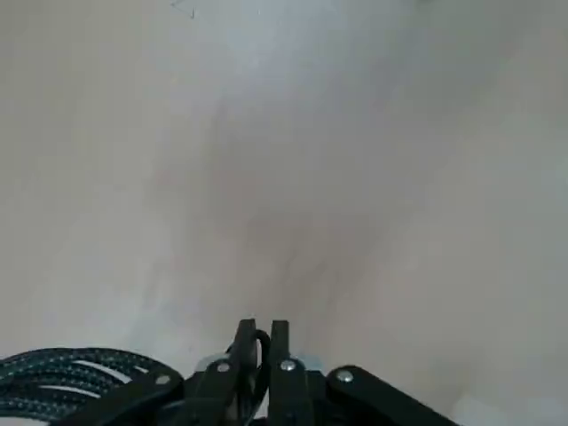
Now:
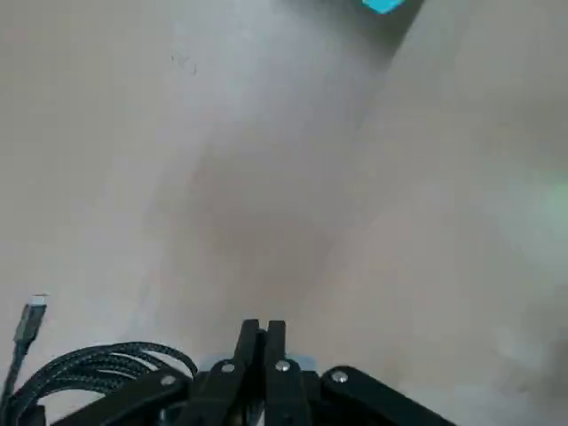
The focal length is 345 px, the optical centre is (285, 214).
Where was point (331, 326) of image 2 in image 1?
[370, 326]
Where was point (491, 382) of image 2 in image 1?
out of view
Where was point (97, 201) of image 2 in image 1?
[87, 176]
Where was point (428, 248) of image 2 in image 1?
[493, 227]
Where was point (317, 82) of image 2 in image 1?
[346, 17]
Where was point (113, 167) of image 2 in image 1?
[103, 134]
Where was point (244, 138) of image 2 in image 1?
[257, 92]
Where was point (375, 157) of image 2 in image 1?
[423, 111]
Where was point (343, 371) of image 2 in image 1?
on the gripper
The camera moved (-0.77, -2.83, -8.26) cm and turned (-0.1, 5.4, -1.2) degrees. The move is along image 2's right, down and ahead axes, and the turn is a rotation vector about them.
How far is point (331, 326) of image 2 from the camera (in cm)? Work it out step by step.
Match in image 1: (370, 326)
Lens distortion: small
With the camera's turn undone = (370, 326) rotated by (0.1, -5.4, 1.2) degrees = (334, 325)
Disparity in x = 334 - 331 = 3 px, too small to triangulate
Depth: about 47.5 cm
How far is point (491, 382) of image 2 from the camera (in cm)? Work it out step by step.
Match in image 1: out of view, so can't triangulate
Depth: about 52.1 cm
